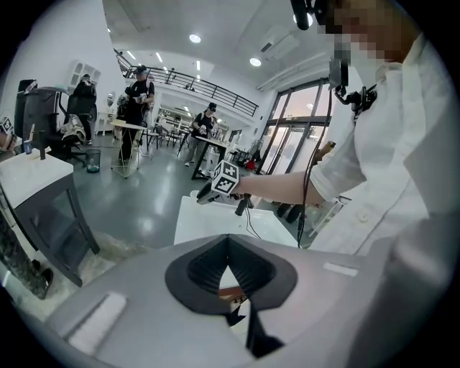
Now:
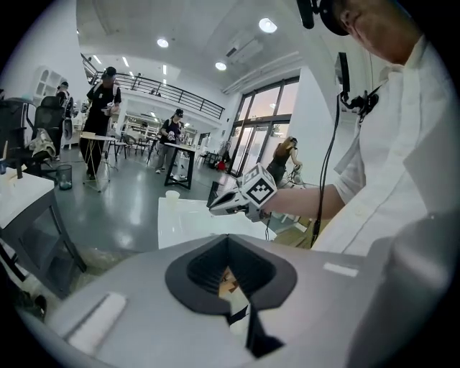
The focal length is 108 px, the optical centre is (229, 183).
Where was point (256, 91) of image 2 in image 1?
[292, 89]
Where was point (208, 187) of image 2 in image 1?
hidden
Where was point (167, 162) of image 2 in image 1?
[196, 156]
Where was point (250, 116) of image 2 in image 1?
[285, 115]
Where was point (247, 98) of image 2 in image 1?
[283, 96]
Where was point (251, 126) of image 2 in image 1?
[285, 126]
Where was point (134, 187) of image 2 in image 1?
[162, 177]
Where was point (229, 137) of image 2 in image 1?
[261, 136]
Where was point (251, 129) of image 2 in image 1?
[286, 129]
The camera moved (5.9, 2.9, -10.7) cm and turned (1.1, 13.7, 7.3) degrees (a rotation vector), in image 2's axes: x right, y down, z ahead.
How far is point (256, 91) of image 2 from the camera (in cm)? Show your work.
Same point in image 1: (292, 89)
Lens distortion: too large to triangulate
Estimated depth ≈ 413.4 cm
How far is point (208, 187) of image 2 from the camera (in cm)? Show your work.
Same point in image 1: hidden, so can't triangulate
Estimated depth ≈ 242.0 cm
